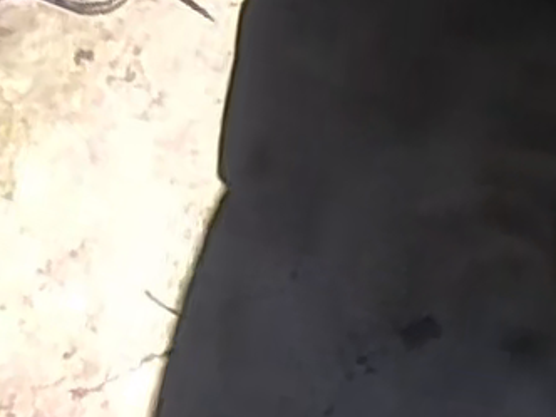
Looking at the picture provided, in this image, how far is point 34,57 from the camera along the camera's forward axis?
5.683ft

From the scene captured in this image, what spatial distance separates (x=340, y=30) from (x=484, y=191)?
0.360m

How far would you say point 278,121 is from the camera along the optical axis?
1.572 metres

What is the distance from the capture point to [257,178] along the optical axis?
153.4 centimetres

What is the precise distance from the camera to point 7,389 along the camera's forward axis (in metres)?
1.368

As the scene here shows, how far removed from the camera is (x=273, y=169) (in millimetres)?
1542

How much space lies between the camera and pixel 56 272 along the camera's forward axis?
4.801 feet

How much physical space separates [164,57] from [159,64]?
1.3 centimetres

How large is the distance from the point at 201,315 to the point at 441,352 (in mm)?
317

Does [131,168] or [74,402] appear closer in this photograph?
[74,402]

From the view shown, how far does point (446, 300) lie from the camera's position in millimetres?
1353

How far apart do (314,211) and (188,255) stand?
0.574 ft

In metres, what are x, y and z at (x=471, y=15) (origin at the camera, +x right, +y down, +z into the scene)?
(0.295, -0.295, 1.653)

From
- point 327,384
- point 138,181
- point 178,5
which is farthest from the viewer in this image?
point 178,5

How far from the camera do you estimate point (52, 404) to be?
4.418 ft

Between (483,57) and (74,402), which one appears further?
(483,57)

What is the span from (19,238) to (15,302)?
102 mm

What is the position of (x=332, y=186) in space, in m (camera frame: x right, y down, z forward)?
(0.075, -0.030, 1.497)

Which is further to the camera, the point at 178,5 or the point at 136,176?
the point at 178,5

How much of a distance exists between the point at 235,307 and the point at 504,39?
1.965 feet

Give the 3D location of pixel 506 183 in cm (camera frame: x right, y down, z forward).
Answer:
(30.7, -3.4, 144.3)

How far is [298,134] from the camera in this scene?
1.560 m

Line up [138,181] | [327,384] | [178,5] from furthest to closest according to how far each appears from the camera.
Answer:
[178,5], [138,181], [327,384]
